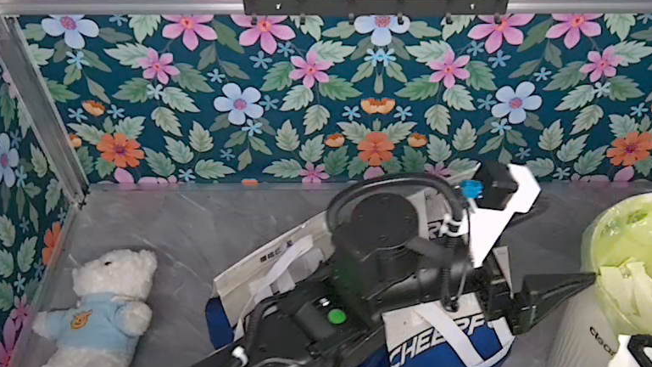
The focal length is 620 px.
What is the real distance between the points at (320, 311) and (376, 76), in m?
0.644
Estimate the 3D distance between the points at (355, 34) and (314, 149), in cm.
25.8
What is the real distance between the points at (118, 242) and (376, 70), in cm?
56.3
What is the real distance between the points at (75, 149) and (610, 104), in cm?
100.6
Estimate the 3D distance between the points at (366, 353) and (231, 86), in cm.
69.1
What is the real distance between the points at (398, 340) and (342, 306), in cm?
27.2
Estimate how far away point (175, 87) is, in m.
1.093
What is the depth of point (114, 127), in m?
1.155
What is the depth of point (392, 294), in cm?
56.0
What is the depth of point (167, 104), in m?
1.116
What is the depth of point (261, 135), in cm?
117.3
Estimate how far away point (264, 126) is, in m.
1.158
